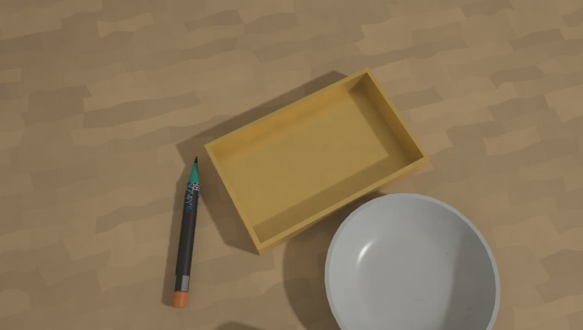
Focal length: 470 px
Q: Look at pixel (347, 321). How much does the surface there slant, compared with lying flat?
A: Approximately 55 deg
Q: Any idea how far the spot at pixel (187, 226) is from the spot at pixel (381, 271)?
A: Approximately 14.3 centimeters
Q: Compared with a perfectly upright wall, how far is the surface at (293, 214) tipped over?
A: Approximately 90 deg
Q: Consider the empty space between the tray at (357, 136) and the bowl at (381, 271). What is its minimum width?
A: Approximately 0.7 centimeters
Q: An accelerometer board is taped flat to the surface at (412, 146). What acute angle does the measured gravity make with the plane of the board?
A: Approximately 1 deg
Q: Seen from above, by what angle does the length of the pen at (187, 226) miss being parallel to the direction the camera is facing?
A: Approximately 1 deg
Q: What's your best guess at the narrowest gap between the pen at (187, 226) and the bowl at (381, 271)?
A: Approximately 9.5 centimeters
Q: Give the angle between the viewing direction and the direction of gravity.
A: Approximately 20 deg
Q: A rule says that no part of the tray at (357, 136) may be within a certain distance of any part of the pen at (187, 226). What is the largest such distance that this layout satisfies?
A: Approximately 0.8 centimeters
